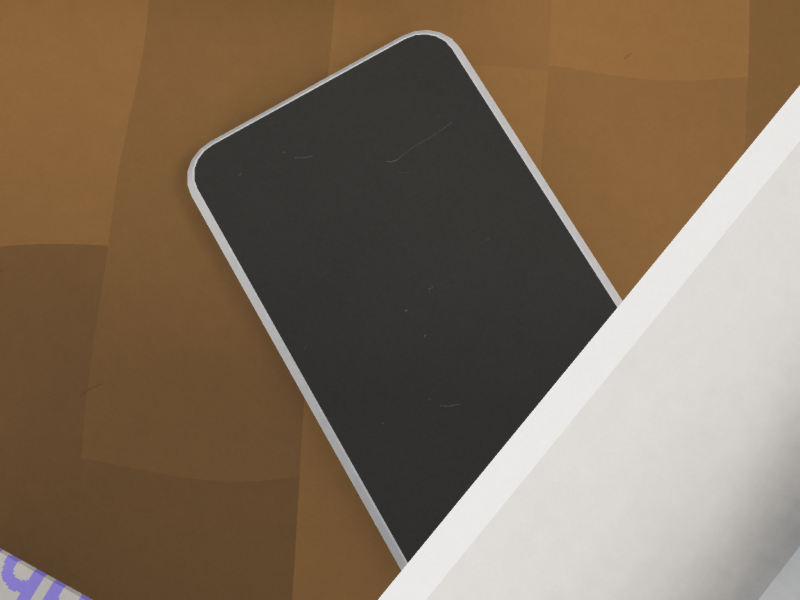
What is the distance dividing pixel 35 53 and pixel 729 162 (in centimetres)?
16.8

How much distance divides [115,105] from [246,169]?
0.042m

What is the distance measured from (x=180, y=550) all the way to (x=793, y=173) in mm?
246

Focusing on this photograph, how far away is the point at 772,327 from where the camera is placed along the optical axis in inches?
11.73

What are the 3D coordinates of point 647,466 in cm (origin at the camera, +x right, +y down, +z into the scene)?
(3.3, 2.2, 28.6)

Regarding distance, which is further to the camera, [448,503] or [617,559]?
[448,503]

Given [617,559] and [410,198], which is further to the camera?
[410,198]

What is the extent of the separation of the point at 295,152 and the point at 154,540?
0.093 meters

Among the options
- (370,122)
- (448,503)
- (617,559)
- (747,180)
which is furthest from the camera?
(370,122)

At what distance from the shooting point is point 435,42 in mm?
500

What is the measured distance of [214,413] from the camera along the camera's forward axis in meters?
0.483

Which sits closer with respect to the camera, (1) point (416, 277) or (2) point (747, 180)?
(2) point (747, 180)

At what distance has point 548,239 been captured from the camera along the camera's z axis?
0.478 meters

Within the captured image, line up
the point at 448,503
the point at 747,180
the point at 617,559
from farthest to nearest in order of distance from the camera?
the point at 448,503 → the point at 617,559 → the point at 747,180

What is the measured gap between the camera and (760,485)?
367mm

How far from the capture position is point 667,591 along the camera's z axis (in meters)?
0.355

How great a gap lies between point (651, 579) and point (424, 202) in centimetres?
16.6

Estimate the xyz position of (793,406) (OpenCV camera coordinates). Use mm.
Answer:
(63, 17, 347)

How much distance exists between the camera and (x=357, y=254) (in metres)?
0.483

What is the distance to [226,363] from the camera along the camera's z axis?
48.7 centimetres

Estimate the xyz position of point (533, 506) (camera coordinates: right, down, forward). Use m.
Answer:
(0.015, 0.024, 0.249)

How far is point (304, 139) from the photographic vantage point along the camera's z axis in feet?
1.625

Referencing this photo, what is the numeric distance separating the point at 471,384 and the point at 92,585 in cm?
9.3
